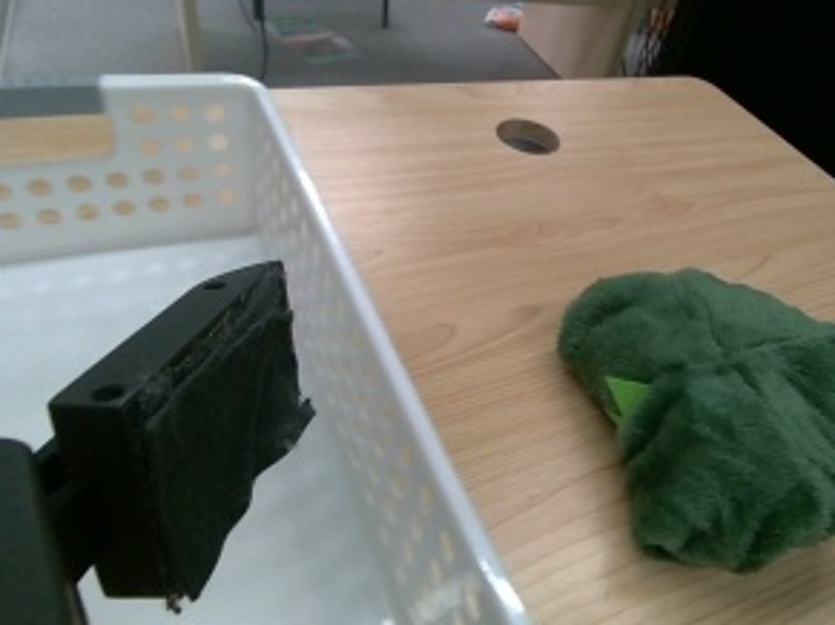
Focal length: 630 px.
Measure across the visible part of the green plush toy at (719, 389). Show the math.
Physical span ≈ 12.8 cm
Edge pixels: (683, 271), (772, 559)
Apparent span = √((772 − 683)² + (559 − 271)²) = 301 px
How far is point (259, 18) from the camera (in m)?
1.998
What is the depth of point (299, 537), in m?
0.224
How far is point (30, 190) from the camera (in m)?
0.269
